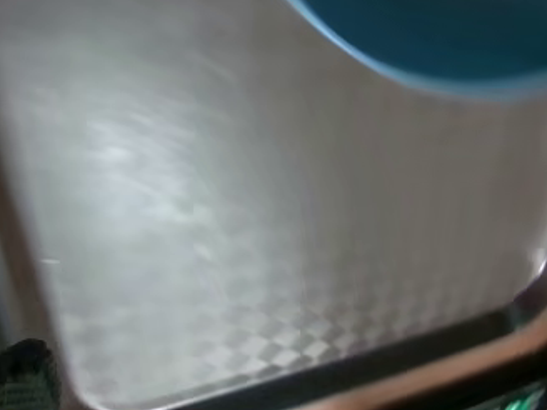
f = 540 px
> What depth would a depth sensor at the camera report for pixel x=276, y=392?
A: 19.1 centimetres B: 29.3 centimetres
B
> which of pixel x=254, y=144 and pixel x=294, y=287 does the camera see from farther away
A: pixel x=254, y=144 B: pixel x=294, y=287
B
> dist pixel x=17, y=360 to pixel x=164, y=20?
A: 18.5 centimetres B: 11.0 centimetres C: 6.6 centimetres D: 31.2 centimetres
B
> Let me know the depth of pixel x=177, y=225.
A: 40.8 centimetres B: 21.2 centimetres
B
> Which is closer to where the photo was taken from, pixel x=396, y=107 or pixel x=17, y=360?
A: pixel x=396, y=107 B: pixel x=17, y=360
B
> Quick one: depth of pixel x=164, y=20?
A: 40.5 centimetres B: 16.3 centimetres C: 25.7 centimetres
B
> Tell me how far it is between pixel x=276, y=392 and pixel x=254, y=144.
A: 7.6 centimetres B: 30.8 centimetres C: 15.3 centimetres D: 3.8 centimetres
C
